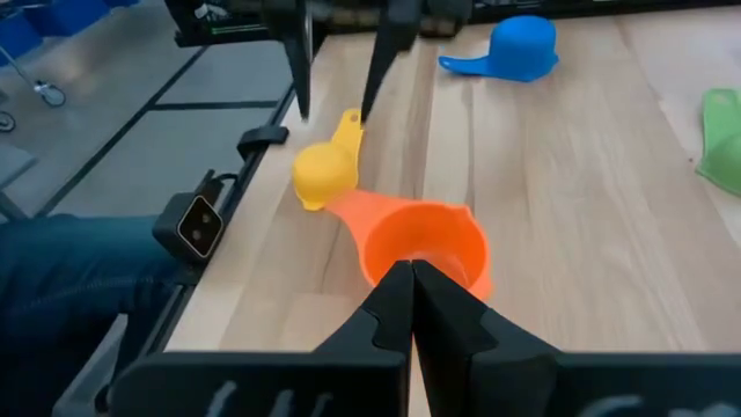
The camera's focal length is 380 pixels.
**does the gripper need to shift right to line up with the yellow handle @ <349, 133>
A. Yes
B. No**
B. No

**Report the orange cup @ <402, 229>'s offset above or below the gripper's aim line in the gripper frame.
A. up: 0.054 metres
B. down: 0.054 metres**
B. down: 0.054 metres

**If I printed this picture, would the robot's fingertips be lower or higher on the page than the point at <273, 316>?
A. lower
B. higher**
B. higher

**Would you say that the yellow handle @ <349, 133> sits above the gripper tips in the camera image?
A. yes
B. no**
A. yes

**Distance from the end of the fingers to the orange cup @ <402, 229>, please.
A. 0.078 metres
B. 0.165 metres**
B. 0.165 metres

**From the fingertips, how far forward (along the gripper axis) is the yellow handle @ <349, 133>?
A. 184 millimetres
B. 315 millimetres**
B. 315 millimetres

